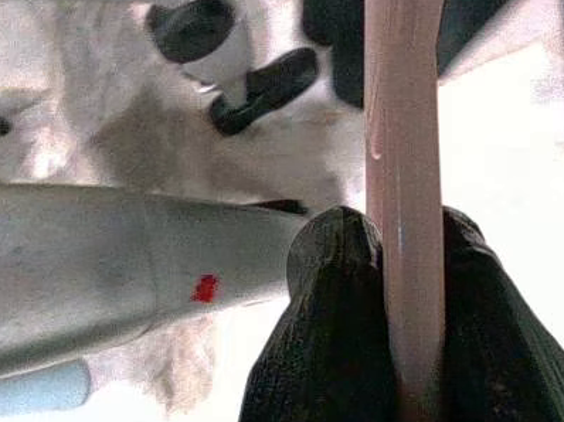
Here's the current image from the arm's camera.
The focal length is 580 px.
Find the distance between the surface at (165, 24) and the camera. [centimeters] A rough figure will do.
~53 cm
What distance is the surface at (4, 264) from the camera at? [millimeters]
~261 mm
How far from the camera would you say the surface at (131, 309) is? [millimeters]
~297 mm
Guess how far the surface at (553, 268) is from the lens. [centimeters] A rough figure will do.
~70 cm
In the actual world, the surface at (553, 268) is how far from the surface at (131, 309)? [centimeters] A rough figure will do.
~59 cm
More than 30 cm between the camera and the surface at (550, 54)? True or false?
true
